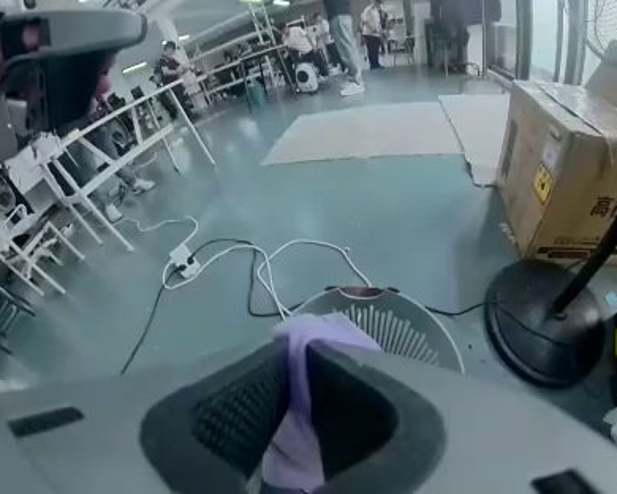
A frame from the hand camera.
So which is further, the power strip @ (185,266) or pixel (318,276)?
The power strip @ (185,266).

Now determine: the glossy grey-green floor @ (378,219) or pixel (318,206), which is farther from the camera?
Pixel (318,206).

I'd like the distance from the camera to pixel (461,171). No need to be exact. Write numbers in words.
One hundred four centimetres.

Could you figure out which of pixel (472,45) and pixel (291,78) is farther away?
Pixel (291,78).

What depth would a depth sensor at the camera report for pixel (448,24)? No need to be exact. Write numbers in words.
One hundred sixty-six centimetres.

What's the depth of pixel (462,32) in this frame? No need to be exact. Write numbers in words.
One hundred eighty-seven centimetres.

